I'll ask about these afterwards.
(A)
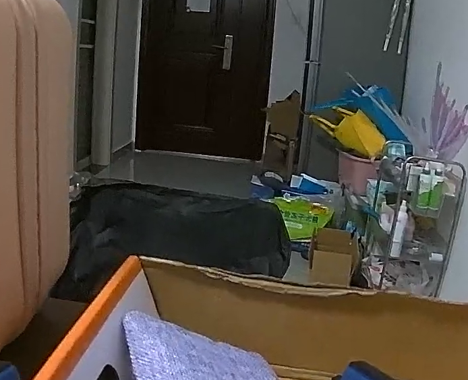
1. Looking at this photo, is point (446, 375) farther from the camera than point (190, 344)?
yes
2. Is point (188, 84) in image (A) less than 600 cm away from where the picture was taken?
yes
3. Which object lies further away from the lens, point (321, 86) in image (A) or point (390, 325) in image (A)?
point (321, 86) in image (A)
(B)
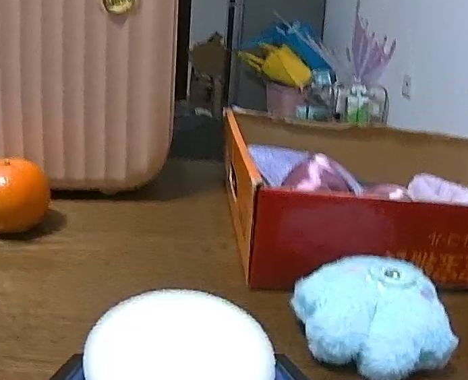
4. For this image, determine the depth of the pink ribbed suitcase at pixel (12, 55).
roughly 37.3 cm
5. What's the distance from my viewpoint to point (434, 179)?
roughly 41.0 cm
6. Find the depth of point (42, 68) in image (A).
roughly 26.8 cm
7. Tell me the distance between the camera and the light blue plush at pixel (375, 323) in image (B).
roughly 24.6 cm
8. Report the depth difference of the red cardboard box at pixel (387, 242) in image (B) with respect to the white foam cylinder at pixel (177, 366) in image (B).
roughly 18.5 cm
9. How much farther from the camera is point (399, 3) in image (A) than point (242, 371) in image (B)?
242.8 cm
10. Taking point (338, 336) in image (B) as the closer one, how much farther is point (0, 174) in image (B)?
roughly 10.3 cm
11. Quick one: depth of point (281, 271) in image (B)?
roughly 31.3 cm
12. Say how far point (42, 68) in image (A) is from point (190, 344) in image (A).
roughly 17.3 cm
